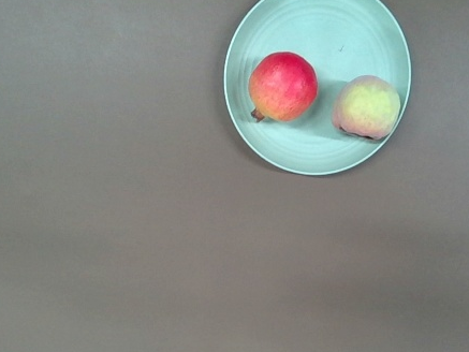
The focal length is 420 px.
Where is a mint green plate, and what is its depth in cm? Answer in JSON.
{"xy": [326, 16], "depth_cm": 49.6}
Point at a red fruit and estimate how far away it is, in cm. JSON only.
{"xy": [283, 86], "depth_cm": 45.5}
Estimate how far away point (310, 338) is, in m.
0.62
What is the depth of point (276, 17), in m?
0.49
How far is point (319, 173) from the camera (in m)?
0.54
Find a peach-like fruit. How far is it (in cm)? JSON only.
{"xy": [366, 108], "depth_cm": 45.6}
